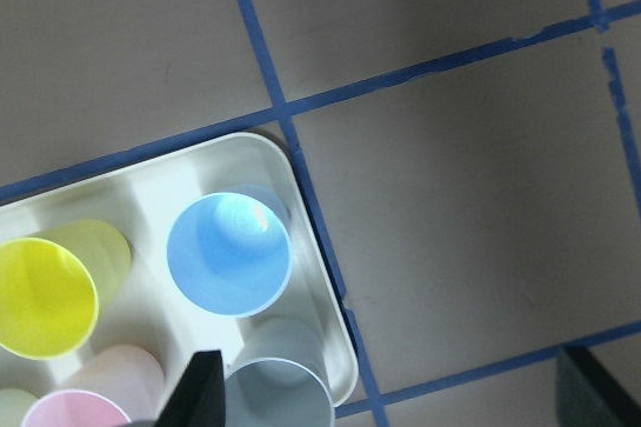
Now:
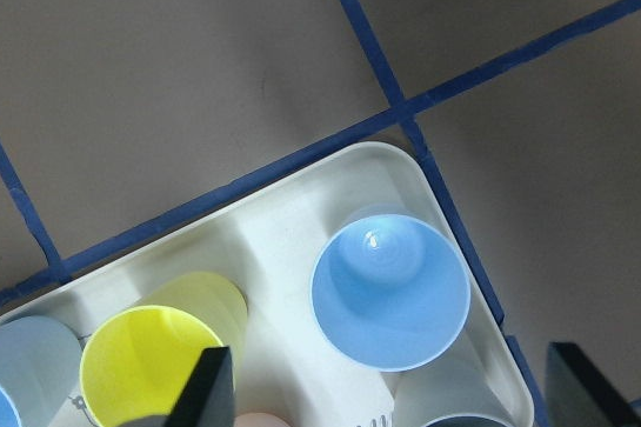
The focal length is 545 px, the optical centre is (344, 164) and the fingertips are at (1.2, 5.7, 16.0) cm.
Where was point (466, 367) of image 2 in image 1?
[307, 330]
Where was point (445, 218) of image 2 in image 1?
[303, 204]
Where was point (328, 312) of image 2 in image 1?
[185, 266]
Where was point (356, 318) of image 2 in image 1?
[212, 275]
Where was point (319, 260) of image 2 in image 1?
[176, 221]
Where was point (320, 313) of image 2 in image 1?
[174, 265]
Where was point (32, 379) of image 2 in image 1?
out of view
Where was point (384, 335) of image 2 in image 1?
[229, 290]
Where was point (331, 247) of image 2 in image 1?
[193, 212]
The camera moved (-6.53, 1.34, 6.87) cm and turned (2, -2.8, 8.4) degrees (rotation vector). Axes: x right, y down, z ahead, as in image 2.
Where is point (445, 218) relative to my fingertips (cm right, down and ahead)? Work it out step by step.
Match in image 1: (303, 204)
Lens distortion: small
With the camera's turn undone = (303, 204) rotated by (-2, 2.8, -8.4) degrees = (337, 227)
Disparity in x = 337 - 445 = -108 px
Pixels from centre = 337 - 344 = -7 px
Depth = (focal length * move right - pixels from centre * move ahead) / disparity = (545 * (-6.53) - (-7) * 6.87) / (-108) = (-3558.85 - (-48.09)) / (-108) = -3510.76 / (-108) = 32.5 cm
Right of the camera = (x - centre x) * depth / focal length = (445 - 344) * 32.5 / 545 = 6.0 cm
Down from the camera = (y - centre y) * depth / focal length = (218 - 164) * 32.5 / 545 = 3.2 cm
From the fingertips = (right, down, depth) - fingertips = (6.0, 3.2, 32.5) - (1.2, 5.7, 16.0) = (4.8, -2.5, 16.5) cm
Between the fingers? no
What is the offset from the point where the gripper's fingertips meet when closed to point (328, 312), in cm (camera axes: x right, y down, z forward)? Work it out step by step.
Match in image 1: (185, 266)
Lens distortion: small
With the camera's turn undone = (185, 266) rotated by (-2, 2.8, -8.4) degrees = (230, 305)
Disparity in x = 230 - 328 = -98 px
Pixels from centre = 230 - 344 = -114 px
Depth = (focal length * move right - pixels from centre * move ahead) / disparity = (545 * (-6.53) - (-114) * 6.87) / (-98) = (-3558.85 - (-783.18)) / (-98) = -2775.67 / (-98) = 28.3 cm
Right of the camera = (x - centre x) * depth / focal length = (328 - 344) * 28.3 / 545 = -0.8 cm
Down from the camera = (y - centre y) * depth / focal length = (312 - 164) * 28.3 / 545 = 7.7 cm
From the fingertips = (right, down, depth) - fingertips = (-0.8, 7.7, 28.3) - (1.2, 5.7, 16.0) = (-2.0, 2.0, 12.3) cm
Between the fingers? no
